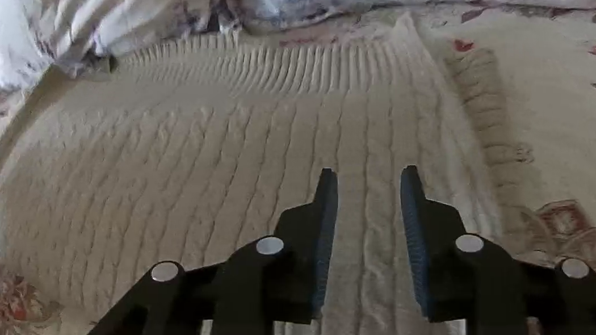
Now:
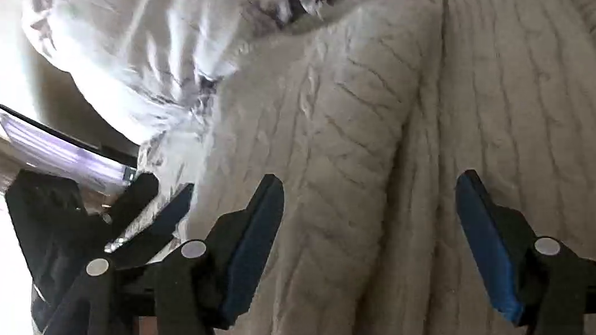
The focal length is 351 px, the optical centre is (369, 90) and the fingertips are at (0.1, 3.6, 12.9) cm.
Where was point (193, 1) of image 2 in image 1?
out of view
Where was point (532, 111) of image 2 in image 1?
[410, 140]
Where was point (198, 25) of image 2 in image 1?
out of view
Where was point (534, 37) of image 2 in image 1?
[421, 96]
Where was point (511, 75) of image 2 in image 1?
[397, 115]
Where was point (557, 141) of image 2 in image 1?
[426, 163]
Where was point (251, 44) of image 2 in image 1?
[157, 37]
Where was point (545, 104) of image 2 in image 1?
[421, 138]
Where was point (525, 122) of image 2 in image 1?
[402, 146]
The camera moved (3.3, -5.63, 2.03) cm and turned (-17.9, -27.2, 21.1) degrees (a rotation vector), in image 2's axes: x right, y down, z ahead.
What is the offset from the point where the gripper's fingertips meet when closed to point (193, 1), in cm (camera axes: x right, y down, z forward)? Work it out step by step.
Same point in image 1: out of view, so can't triangulate
Depth ≈ 28.2 cm
Right of the camera ≈ -15.9 cm
Down from the camera ≈ -8.0 cm
From the fingertips = (right, down, depth) − fingertips = (-15.9, -8.0, 28.2) − (0.1, 3.6, 12.9) = (-16.0, -11.6, 15.3) cm
Would the fingertips close on that exact spot? no
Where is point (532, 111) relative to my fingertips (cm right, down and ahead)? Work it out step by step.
Same point in image 1: (410, 140)
Lens distortion: significant, but it mostly cancels in the depth
Corrected for the turn = (410, 140) rotated by (17.9, 27.2, -21.1) degrees = (601, -30)
Parallax in y = -30 − 111 = -141 px
Pixels from centre = -30 − 90 = -120 px
Depth = (focal length × move down − pixels from centre × move ahead) ÷ parallax = (351 × (-5.63) − (-120) × 2.03) ÷ (-141) = (-1976.13 − (-243.6)) ÷ (-141) = -1732.53 ÷ (-141) = 12.3 cm
Right of the camera ≈ 6.2 cm
Down from the camera ≈ 0.8 cm
From the fingertips = (right, down, depth) − fingertips = (6.2, 0.8, 12.3) − (0.1, 3.6, 12.9) = (6.1, -2.8, -0.6) cm
Would the fingertips close on that exact spot? no
